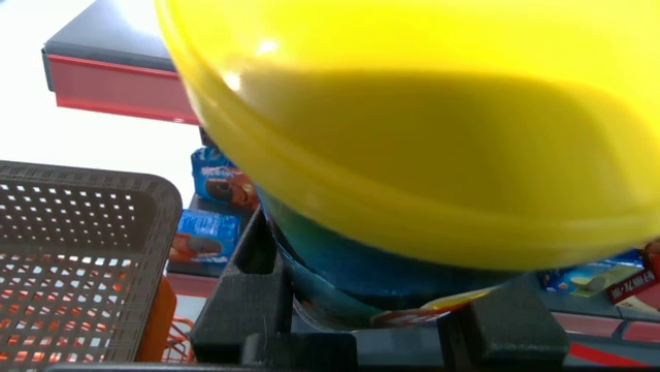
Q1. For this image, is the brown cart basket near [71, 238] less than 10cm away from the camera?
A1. No

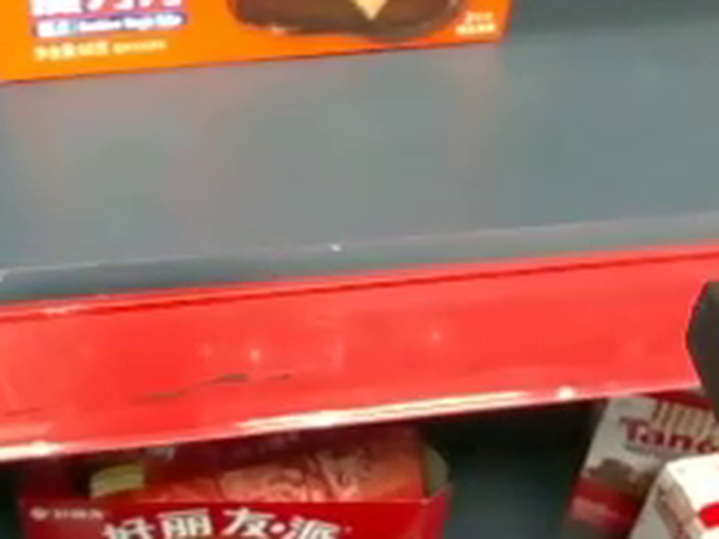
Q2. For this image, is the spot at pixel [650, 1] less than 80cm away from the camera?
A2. Yes

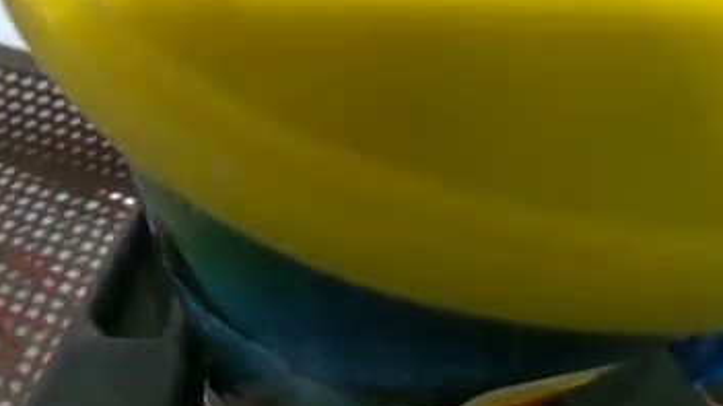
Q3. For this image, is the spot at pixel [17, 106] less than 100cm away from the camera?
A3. Yes

